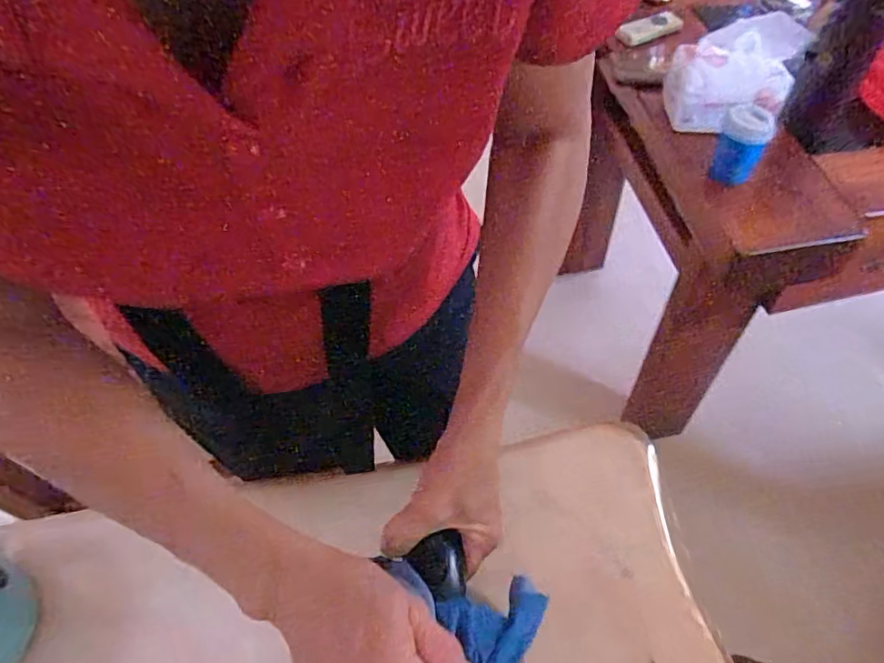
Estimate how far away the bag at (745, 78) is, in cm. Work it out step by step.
Edges: (662, 82), (810, 39)
Physical size ≈ 19.5 cm
Size in the image = √((810 − 662)² + (82 − 39)²) = 154 px
Focal length ≈ 560 px
Distance = focal length × physical size / size in the image = 560 × 19.5 / 154 = 70.9 cm
